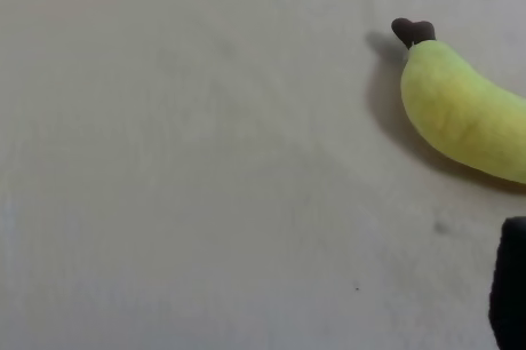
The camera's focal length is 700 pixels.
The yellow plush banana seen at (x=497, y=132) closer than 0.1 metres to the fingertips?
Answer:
no
